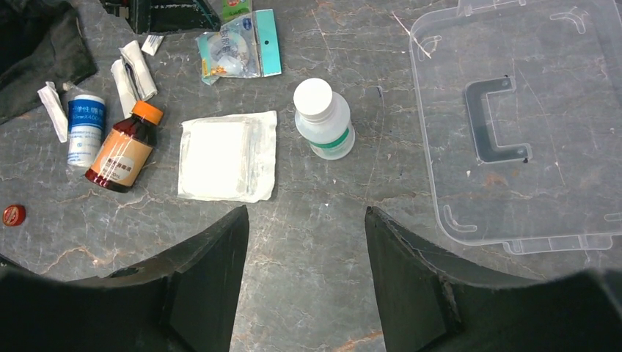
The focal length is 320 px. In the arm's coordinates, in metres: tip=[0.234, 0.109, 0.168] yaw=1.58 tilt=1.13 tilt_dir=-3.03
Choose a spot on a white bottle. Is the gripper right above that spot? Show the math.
White bottle: at (323, 109)
Spot straight below the gripper: (342, 232)
Offset right in the picture ≈ 0.000 m
Offset up in the picture ≈ 0.079 m
Picture right, in the arm's axes = (cos(yaw), sin(yaw)) = (cos(1.58), sin(1.58)) = (-0.009, 1.000)
Picture up, in the arm's axes = (-sin(yaw), cos(yaw)) = (-1.000, -0.009)
Move = offset right × picture right + offset up × picture up = 0.000 × (-0.009, 1.000) + 0.079 × (-1.000, -0.009) = (-0.079, -0.001) m
Target = tip + move = (0.234, 0.109) + (-0.079, -0.001) = (0.155, 0.108) m
Length of the move = √((-0.079)² + (-0.001)²) = 0.079 m
Lined up (within 0.02 m)? 0.079 ≥ 0.02, so no
